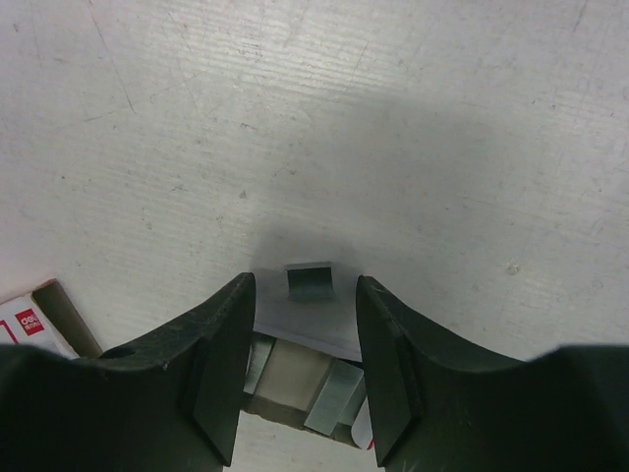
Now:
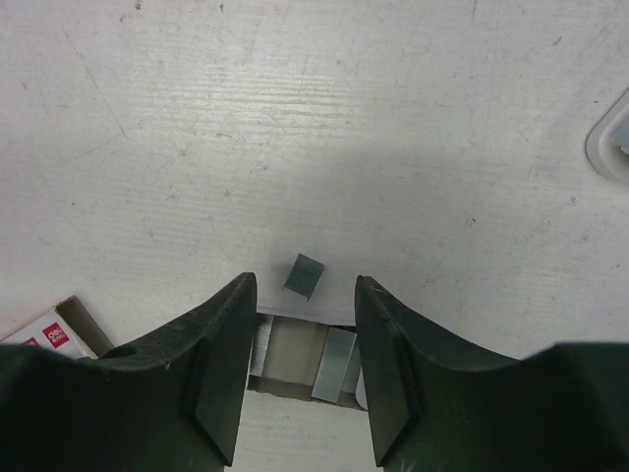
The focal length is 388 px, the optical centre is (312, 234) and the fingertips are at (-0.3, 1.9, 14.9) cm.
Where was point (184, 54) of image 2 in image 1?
[215, 21]
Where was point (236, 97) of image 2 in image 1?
[270, 84]
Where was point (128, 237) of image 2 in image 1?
[123, 225]
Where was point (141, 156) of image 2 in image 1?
[148, 136]
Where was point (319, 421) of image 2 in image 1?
[307, 446]
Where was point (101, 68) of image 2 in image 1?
[112, 21]
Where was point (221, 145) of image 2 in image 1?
[245, 137]
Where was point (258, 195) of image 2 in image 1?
[279, 201]
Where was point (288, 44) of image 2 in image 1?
[343, 30]
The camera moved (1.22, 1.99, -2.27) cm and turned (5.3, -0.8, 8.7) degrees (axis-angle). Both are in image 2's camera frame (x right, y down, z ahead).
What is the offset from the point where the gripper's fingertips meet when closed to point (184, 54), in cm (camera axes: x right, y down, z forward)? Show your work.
Same point in image 1: (215, 21)
Lens distortion: small
With the camera's turn undone = (215, 21) rotated by (-5.3, 0.8, -8.7) degrees = (198, 82)
Disparity in y = 82 - 54 = 28 px
Pixels from centre = 82 - 234 = -152 px
Depth = (focal length × move down - pixels from centre × move ahead) / disparity = (388 × 1.99 - (-152) × (-2.27)) / 28 = (772.12 - 345.04) / 28 = 427.08 / 28 = 15.3 cm
Right of the camera = (x - centre x) × depth / focal length = (184 - 312) × 15.3 / 388 = -5.0 cm
Down from the camera = (y - centre y) × depth / focal length = (54 - 234) × 15.3 / 388 = -7.1 cm
Offset = (right, down, depth) - fingertips = (-5.0, -7.1, 15.3) - (-0.3, 1.9, 14.9) = (-4.7, -9.0, 0.4) cm
Between the fingers? no
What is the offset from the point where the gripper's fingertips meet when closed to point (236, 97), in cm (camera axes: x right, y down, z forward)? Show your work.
Same point in image 1: (270, 84)
Lens distortion: small
With the camera's turn undone = (270, 84) rotated by (-5.3, 0.8, -8.7) degrees = (258, 131)
Disparity in y = 131 - 97 = 34 px
Pixels from centre = 131 - 234 = -103 px
Depth = (focal length × move down - pixels from centre × move ahead) / disparity = (388 × 1.99 - (-103) × (-2.27)) / 34 = (772.12 - 233.81) / 34 = 538.31 / 34 = 15.8 cm
Right of the camera = (x - centre x) × depth / focal length = (236 - 312) × 15.8 / 388 = -3.1 cm
Down from the camera = (y - centre y) × depth / focal length = (97 - 234) × 15.8 / 388 = -5.6 cm
Offset = (right, down, depth) - fingertips = (-3.1, -5.6, 15.8) - (-0.3, 1.9, 14.9) = (-2.8, -7.5, 0.9) cm
Between the fingers? no
